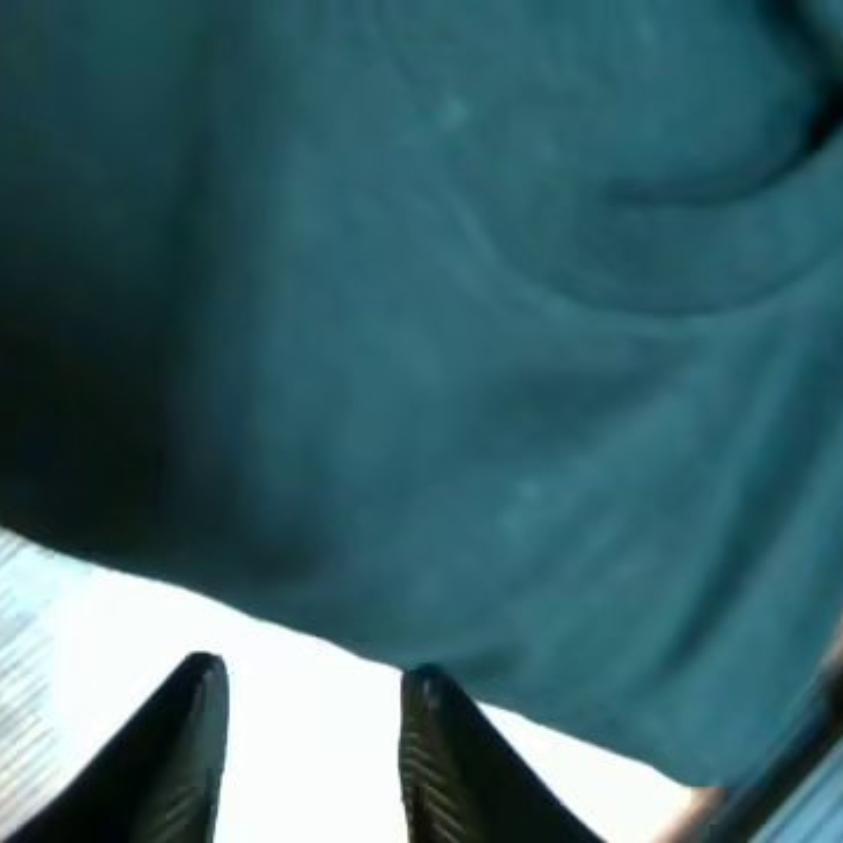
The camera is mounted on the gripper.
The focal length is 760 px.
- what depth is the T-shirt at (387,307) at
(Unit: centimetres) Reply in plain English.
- Seen from the camera, the T-shirt lies at a depth of 16.6 cm.
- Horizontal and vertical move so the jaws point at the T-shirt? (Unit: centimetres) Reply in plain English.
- Aiming the tool tip at the T-shirt without moving forward requires 1.5 cm right and 2.2 cm up.
